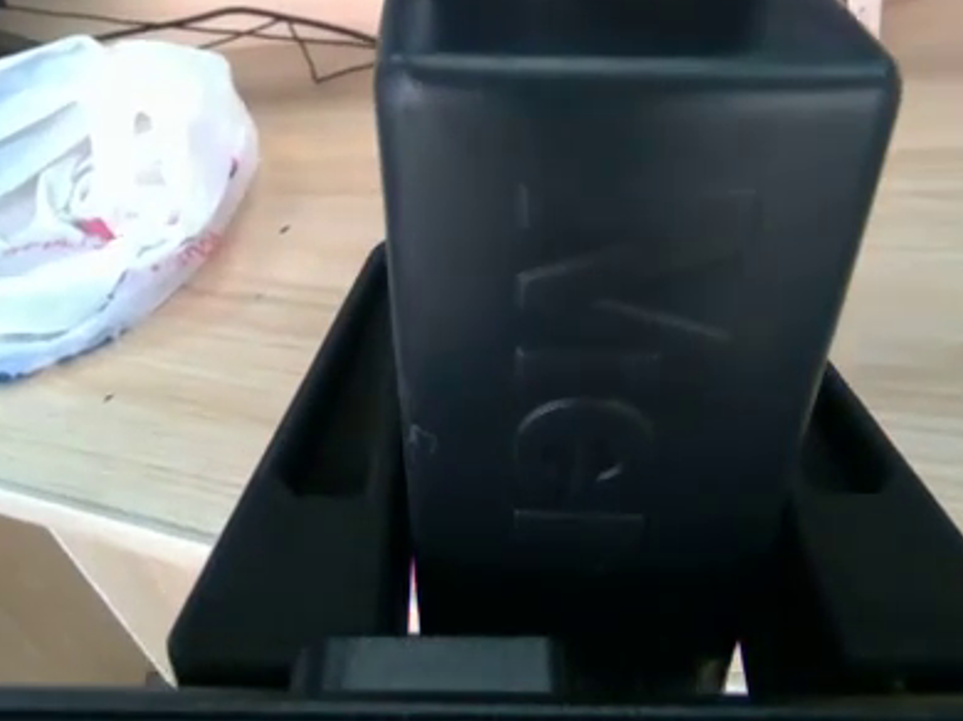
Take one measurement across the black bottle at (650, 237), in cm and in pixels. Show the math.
Real size ~ 3.5 cm
Edges: (388, 237), (860, 237)
Size in pixels = 860 - 388 = 472 px
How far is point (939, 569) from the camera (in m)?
0.07
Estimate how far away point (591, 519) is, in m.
0.08
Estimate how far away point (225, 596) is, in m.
0.07
